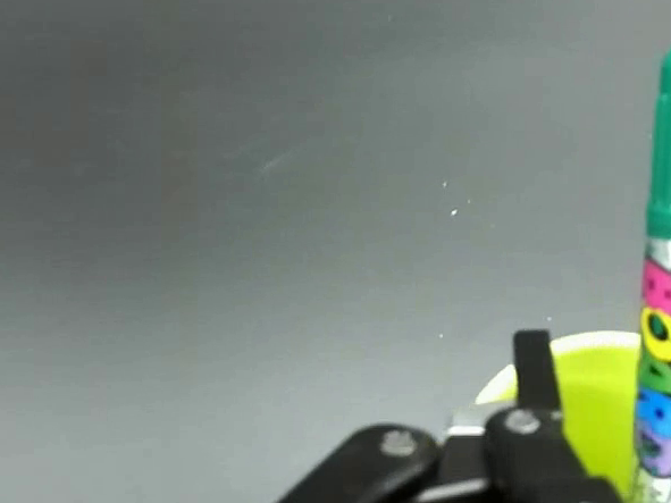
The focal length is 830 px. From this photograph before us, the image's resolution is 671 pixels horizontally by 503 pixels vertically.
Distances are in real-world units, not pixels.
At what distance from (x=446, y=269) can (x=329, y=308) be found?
0.044 meters

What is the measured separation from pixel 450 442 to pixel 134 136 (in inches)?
8.59

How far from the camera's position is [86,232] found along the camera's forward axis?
0.297 metres

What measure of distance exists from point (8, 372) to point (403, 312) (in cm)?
12.2

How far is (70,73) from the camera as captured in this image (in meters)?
0.327

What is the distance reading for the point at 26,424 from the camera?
0.266m

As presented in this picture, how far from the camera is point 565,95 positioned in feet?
1.118

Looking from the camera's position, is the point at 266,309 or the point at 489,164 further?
the point at 489,164

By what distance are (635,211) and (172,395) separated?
18.2 cm

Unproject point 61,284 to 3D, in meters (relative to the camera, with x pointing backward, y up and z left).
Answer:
(-0.287, -0.011, 0.085)

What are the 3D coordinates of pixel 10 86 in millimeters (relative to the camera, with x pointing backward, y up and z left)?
(-323, 57, 111)

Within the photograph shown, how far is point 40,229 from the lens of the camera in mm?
296

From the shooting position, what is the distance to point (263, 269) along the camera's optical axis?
11.55 inches

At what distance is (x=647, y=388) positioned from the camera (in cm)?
14.9

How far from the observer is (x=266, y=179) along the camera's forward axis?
0.311m

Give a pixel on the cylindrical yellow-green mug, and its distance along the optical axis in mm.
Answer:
(596, 402), 188 mm

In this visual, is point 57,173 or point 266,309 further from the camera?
point 57,173

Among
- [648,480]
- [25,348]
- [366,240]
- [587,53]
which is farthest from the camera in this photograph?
[587,53]
